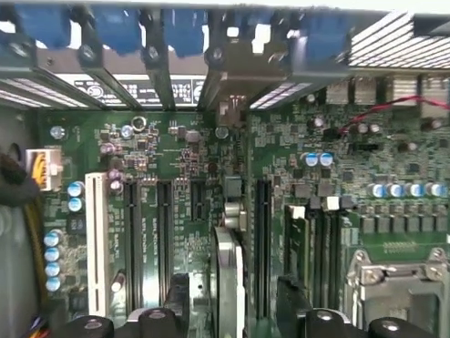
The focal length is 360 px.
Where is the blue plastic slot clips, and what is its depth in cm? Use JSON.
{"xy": [119, 27], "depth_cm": 10.0}
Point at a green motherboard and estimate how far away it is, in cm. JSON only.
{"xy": [174, 142], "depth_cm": 22.5}
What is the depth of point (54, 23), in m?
0.099
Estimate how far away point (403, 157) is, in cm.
23.9
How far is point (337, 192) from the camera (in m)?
0.237
